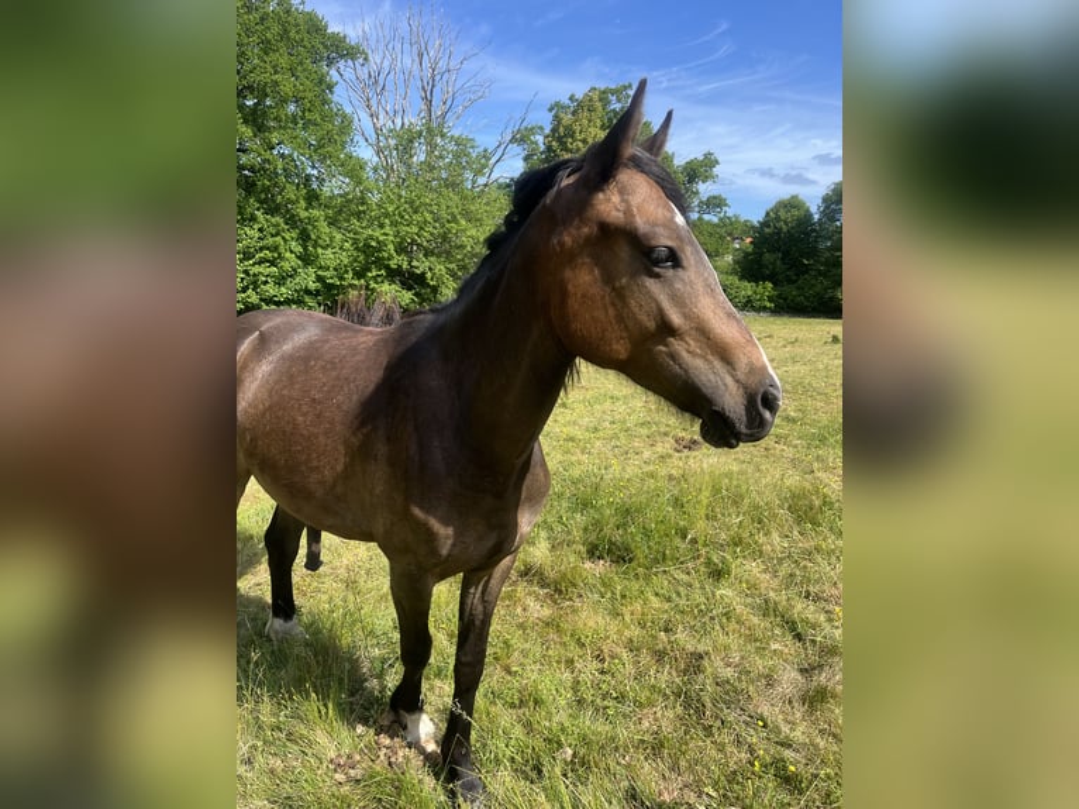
How far does the camera sit from the brown horse at column 485, row 396? No need to be exact. Answer in a sentence.
Measured from the camera, the brown horse at column 485, row 396 is 5 feet away.
